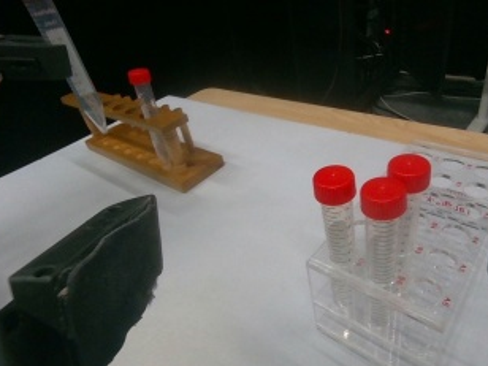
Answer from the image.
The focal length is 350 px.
If this photo were printed on thin paper, held up to a light and viewed from the back, on which side would the wooden tube rack at (x=122, y=144) be: left or right?
Right
Is it wrong to say that the red cap at (x=333, y=178) sits left of the red-capped test tube at (x=409, y=168) from the camera's point of view?
No
When the red-capped test tube at (x=409, y=168) is pulled away from the red cap at (x=333, y=178), which side of the red-capped test tube at (x=409, y=168) goes first, left or right?
Right
